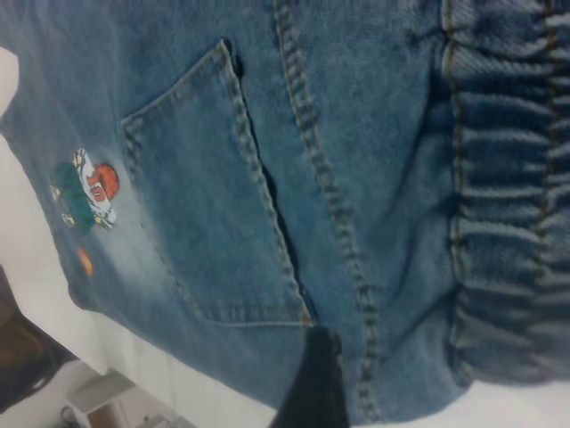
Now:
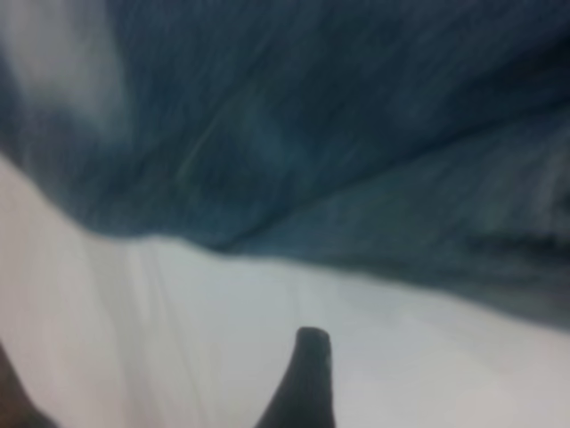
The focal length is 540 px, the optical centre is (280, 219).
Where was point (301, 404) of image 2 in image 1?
on the gripper
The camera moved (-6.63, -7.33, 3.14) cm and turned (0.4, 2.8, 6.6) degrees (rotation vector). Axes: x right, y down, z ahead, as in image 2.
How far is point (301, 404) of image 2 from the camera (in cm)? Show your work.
Same point in image 1: it moves with the camera, so can't triangulate
Estimated depth ≈ 9.1 cm
